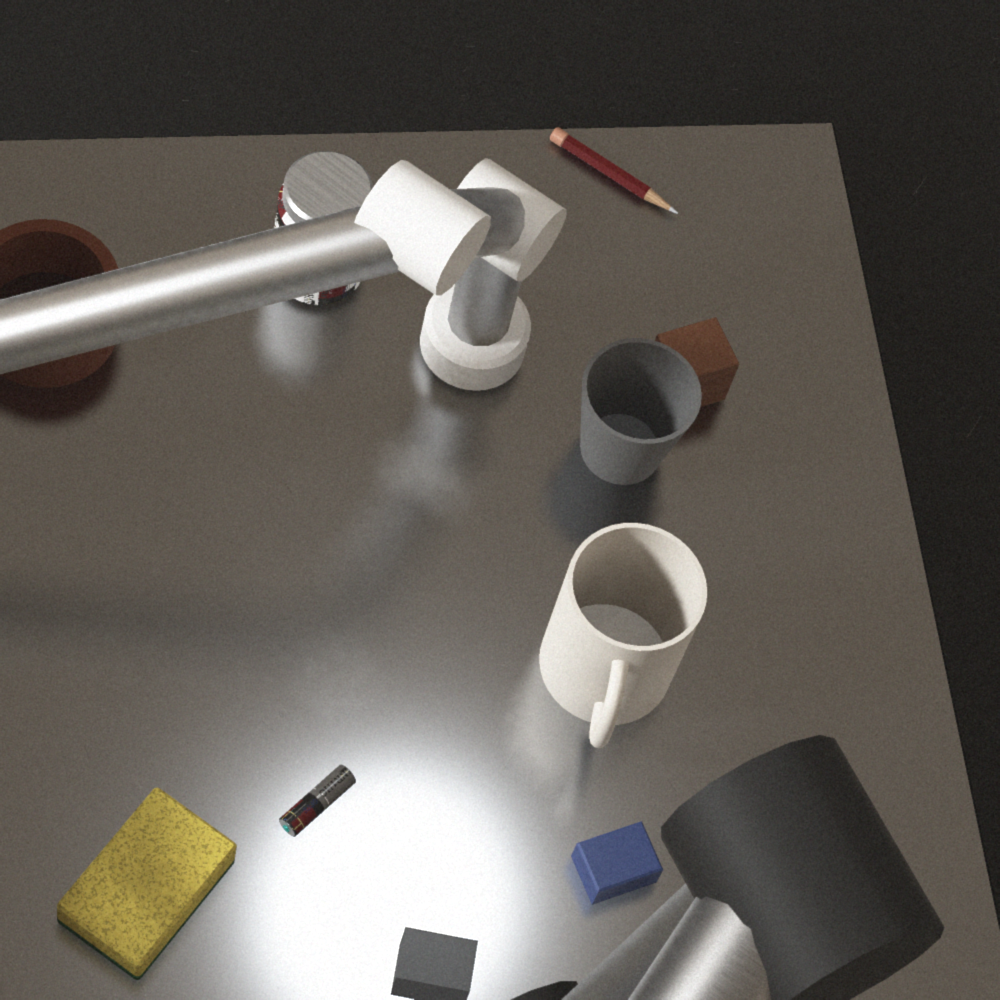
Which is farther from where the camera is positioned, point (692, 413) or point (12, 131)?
point (12, 131)

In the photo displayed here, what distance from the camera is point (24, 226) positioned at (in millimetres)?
1748

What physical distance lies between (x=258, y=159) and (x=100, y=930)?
0.549 m

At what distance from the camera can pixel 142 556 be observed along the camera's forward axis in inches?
67.22

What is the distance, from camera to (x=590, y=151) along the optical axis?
6.166 feet

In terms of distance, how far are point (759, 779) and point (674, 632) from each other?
501mm

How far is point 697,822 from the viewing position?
3.958ft

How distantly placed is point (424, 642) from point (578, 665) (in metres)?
0.111

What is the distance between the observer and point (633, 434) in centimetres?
178.9

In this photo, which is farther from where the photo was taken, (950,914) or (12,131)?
(12,131)

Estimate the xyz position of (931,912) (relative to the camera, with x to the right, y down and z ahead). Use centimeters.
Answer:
(18.4, 17.6, 120.1)

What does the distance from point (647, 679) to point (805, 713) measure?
0.423 feet

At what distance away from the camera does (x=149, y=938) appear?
5.147 feet

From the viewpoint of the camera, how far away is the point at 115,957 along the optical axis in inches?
61.99

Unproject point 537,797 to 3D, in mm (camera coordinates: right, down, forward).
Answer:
(22, 177, 1670)

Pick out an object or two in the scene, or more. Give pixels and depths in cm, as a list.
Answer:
- cup (635, 408): 178.9 cm
- battery (317, 800): 163.5 cm

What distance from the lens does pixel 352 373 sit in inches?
70.34

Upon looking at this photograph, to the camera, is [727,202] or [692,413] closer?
[692,413]
